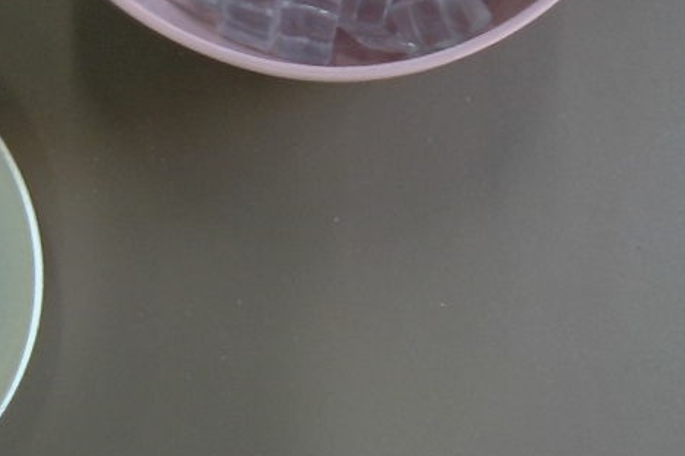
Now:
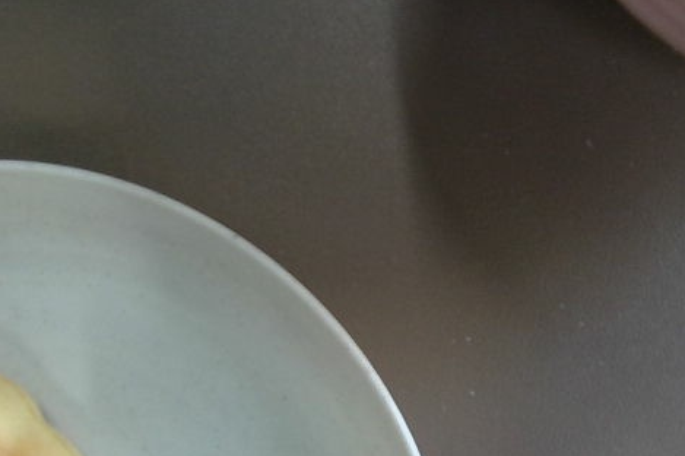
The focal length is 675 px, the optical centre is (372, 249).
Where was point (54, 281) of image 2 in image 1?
out of view
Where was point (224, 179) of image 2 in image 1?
out of view
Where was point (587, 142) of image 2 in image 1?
[180, 52]
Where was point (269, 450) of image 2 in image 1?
out of view
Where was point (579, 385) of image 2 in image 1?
[156, 192]
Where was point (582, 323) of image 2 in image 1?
[163, 157]
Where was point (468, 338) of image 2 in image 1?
[95, 157]
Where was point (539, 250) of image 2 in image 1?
[144, 111]
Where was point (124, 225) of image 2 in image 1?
out of view
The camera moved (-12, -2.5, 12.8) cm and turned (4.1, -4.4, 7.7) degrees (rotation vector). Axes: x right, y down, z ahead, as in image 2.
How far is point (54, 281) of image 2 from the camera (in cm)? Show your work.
In image 1: out of view, so can't triangulate
Estimated depth: about 16.2 cm
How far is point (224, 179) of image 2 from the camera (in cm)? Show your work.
In image 1: out of view, so can't triangulate
Estimated depth: about 17.0 cm
